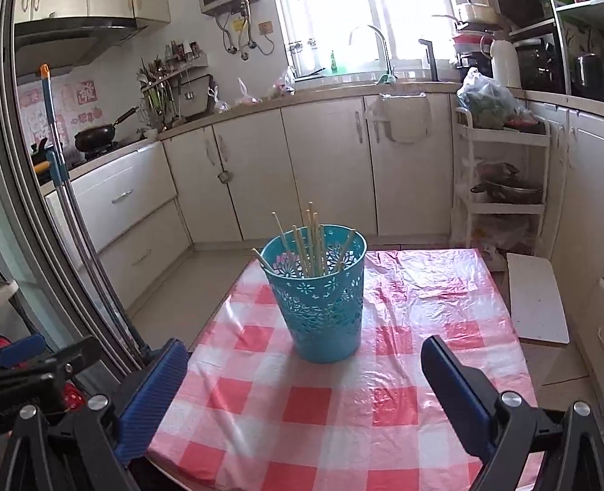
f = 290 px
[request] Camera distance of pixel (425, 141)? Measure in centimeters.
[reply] The z-distance from the camera to pixel (425, 141) is 109.9 centimeters.
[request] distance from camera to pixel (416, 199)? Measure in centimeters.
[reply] Pixel (416, 199) has a depth from the camera of 124.0 centimeters.
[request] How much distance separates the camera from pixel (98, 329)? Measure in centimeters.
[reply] Pixel (98, 329) has a depth from the camera of 45.2 centimeters.
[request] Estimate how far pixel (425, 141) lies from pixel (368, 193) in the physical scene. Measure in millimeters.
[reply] The segment joining pixel (368, 193) and pixel (425, 141) has a length of 357 millimeters.
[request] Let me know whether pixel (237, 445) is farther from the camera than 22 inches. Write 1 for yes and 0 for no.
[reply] 0
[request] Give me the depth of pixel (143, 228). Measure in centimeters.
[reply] Pixel (143, 228) sits 133.4 centimeters from the camera.
